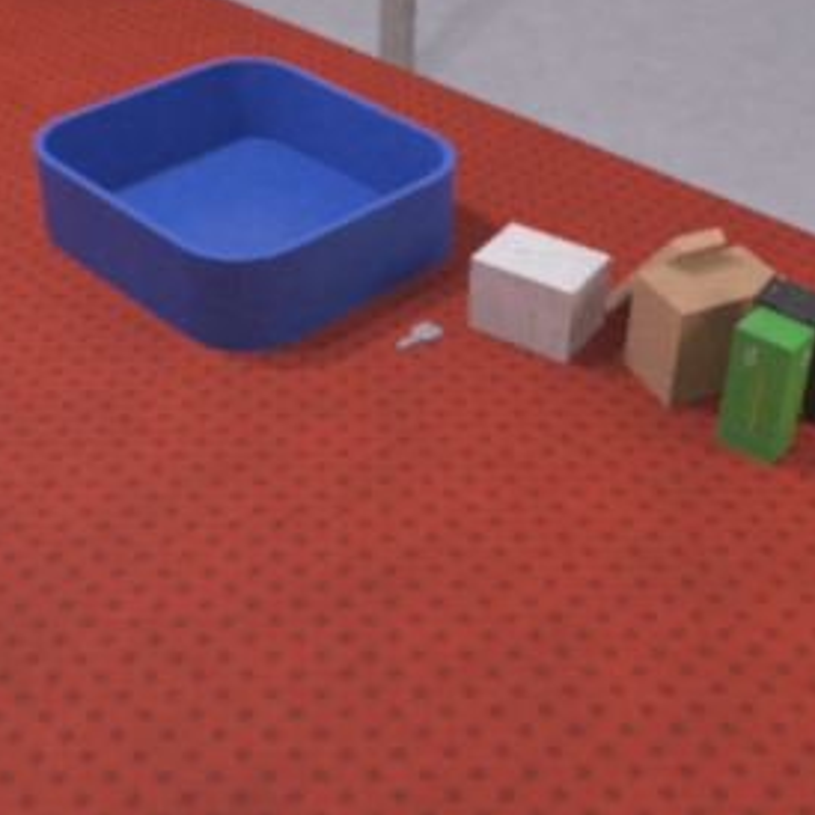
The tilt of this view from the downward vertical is 52°.
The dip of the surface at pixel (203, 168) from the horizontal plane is 1°.
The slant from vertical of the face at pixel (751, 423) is 0°.
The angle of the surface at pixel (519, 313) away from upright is 0°.
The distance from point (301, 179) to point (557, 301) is 341 millimetres.
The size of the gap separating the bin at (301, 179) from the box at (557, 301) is 68 millimetres.
